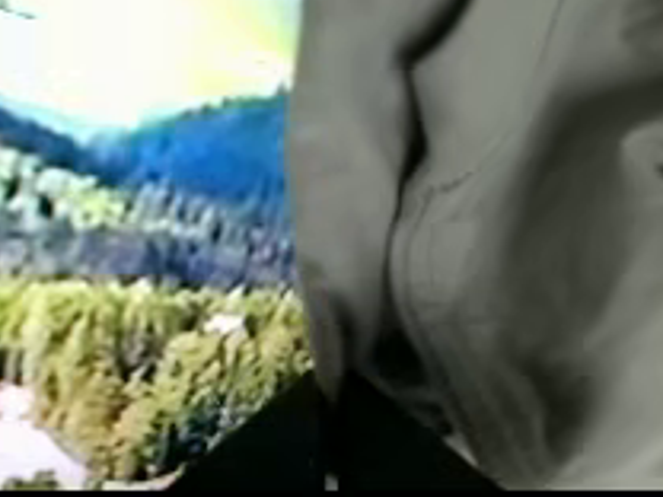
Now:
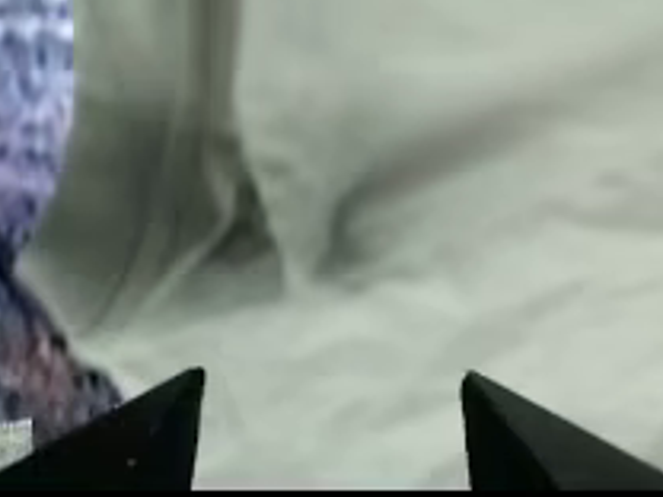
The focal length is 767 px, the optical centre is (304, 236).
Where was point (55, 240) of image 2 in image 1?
moved
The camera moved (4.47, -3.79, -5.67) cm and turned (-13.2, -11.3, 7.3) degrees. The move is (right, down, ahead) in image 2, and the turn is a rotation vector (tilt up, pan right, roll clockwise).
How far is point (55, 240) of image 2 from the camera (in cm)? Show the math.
Match in image 1: it moved, so can't triangulate
Depth by eye ~ 21.8 cm
